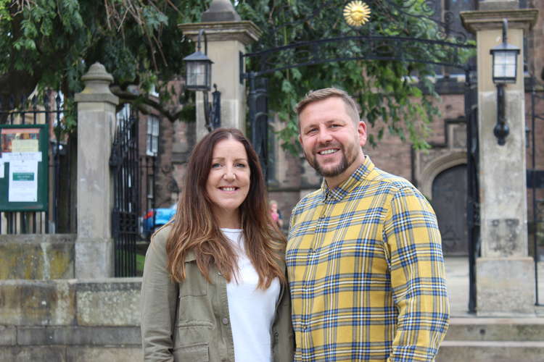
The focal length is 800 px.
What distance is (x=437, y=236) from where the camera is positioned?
2.77 m

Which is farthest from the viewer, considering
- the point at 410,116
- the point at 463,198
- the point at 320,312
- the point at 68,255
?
the point at 463,198

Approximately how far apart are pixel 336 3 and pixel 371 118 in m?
2.93

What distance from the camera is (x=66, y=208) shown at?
29.0ft

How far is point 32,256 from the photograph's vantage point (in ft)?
26.2

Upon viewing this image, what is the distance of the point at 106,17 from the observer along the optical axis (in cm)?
1004

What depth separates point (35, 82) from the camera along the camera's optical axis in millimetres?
10953

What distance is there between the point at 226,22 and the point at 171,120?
4445 mm

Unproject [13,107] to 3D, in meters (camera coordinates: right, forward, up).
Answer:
(-3.01, 9.27, 0.86)

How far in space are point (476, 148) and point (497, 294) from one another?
62.8 inches

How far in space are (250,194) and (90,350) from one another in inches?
170

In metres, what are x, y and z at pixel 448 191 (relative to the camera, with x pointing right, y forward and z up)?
(5.34, 24.08, -0.32)

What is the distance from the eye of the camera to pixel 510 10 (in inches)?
330

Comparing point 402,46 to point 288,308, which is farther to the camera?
point 402,46

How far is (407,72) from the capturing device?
40.1 ft

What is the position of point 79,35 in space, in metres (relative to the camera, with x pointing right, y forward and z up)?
(-2.37, 9.80, 1.79)

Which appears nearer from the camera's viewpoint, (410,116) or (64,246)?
(64,246)

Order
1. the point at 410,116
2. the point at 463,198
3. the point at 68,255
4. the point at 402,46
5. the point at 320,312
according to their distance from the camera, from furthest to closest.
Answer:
the point at 463,198, the point at 410,116, the point at 402,46, the point at 68,255, the point at 320,312

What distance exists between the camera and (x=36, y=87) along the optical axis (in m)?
12.2

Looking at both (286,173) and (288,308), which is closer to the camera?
(288,308)

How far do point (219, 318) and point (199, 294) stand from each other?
123 millimetres

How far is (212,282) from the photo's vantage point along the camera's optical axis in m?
3.07

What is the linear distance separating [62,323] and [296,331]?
4.71 m
